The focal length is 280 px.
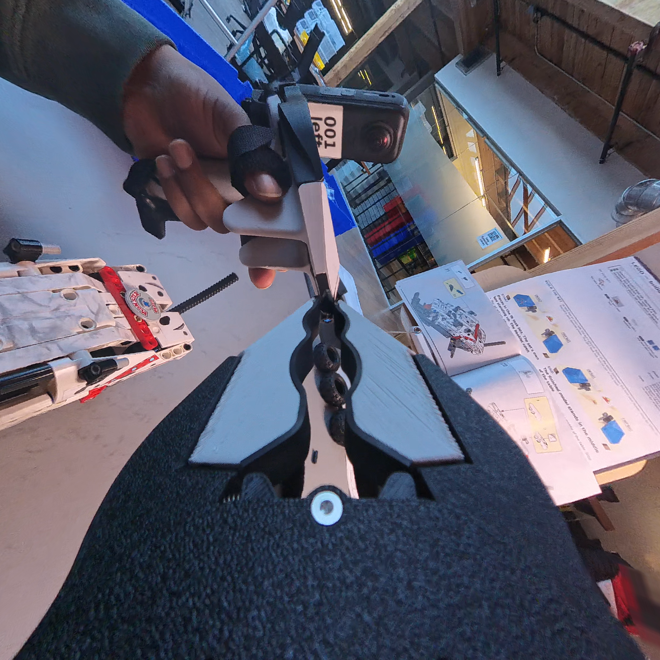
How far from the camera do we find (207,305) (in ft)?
1.073

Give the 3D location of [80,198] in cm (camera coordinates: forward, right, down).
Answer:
(25.8, -23.3, -12.3)

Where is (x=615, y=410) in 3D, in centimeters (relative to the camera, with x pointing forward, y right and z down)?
(37.9, 39.1, 11.1)

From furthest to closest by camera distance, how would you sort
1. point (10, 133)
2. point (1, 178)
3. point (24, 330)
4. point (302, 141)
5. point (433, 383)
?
point (10, 133)
point (1, 178)
point (302, 141)
point (24, 330)
point (433, 383)

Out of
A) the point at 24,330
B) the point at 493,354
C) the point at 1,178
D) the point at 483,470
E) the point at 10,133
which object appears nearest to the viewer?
the point at 483,470

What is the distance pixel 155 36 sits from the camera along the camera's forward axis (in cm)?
17.2

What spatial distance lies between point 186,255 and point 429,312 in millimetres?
371

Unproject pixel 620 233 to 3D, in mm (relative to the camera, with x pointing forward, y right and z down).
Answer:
(2013, 2111, -704)

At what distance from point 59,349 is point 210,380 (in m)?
0.094

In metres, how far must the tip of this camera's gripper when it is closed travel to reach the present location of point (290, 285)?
0.381

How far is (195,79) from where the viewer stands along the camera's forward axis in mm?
172

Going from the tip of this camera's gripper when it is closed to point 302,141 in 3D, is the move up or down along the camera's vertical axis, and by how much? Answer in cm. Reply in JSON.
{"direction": "up", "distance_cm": 8.7}

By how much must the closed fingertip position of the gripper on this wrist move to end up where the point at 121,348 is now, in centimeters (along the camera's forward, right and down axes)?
(0.9, -12.2, 2.5)

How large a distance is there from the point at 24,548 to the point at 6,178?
25.9 cm

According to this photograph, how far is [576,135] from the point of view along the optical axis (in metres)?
3.510

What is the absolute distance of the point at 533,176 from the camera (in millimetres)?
3679

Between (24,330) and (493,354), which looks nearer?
(24,330)

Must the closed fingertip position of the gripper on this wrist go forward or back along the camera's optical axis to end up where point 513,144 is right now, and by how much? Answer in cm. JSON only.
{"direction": "forward", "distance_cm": 379.2}

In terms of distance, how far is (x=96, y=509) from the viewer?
173mm

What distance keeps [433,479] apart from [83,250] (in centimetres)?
31.3

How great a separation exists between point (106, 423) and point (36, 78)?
0.224 m

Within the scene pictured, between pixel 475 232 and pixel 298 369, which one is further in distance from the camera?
pixel 475 232

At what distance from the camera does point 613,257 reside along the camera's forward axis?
205.9 cm

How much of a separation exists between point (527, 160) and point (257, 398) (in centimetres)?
514.0

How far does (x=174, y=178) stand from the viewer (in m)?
0.180

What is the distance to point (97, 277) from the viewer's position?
6.50 inches
